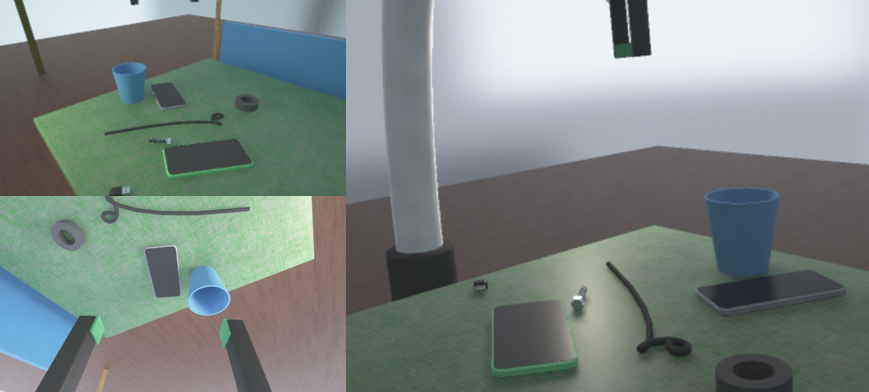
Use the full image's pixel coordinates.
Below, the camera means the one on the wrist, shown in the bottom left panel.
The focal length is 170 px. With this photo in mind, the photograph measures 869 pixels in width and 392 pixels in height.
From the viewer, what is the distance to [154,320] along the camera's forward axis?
1.665m

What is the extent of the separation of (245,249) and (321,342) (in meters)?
2.223

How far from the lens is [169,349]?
2.026m

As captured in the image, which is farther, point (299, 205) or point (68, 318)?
point (68, 318)

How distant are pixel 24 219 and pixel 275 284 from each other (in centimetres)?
149.8

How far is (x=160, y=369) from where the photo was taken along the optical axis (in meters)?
2.392

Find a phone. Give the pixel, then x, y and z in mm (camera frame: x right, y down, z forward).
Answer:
(164, 269), at (-21, -56, 391)

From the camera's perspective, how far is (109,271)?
1.329ft

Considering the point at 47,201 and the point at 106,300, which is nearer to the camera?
the point at 47,201

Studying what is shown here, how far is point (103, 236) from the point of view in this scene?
0.347 m

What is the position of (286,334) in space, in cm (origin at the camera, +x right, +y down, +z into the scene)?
(120.3, 43.3, 177.7)

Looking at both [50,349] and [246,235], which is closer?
[246,235]

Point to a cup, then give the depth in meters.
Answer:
[208, 295], 0.403 meters

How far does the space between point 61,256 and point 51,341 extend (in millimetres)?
299

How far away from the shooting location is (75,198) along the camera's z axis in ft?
0.988

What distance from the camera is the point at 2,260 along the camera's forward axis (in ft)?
1.283

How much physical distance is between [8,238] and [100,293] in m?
0.216

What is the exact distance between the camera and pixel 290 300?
1445 mm

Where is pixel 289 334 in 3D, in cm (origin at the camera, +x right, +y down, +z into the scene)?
(123.8, 42.7, 177.1)
